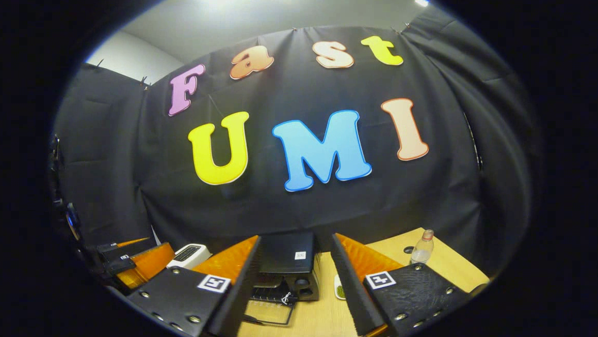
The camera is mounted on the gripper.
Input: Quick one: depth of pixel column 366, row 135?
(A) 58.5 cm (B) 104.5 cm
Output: A
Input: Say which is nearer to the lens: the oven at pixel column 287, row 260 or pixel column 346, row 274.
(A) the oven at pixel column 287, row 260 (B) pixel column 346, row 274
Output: B
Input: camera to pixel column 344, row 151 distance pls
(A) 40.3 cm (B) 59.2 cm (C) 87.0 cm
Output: B
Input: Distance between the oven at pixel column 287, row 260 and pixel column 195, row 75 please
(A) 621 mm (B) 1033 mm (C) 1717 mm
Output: B
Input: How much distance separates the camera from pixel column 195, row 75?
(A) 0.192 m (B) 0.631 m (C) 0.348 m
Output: B
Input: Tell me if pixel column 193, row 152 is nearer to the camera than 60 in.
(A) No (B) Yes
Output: B
